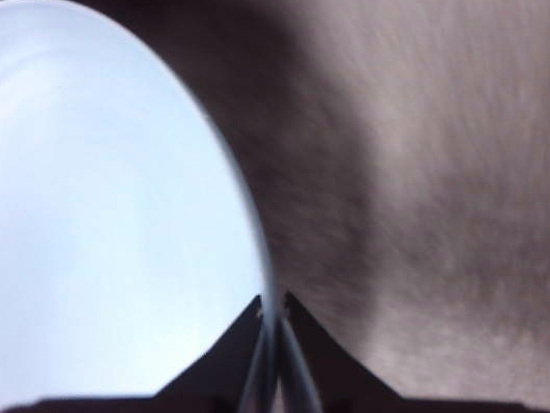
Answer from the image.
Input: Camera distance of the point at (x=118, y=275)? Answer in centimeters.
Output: Roughly 17.4 cm from the viewpoint.
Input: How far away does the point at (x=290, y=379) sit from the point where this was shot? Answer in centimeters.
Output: It's 10.0 cm away.
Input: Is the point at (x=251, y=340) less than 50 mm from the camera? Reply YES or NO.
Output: NO.
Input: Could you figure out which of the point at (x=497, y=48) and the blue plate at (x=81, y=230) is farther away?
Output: That would be the blue plate at (x=81, y=230).
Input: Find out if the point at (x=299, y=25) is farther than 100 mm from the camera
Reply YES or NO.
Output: YES.
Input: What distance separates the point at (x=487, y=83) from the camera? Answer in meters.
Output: Somewhere near 0.137 m.
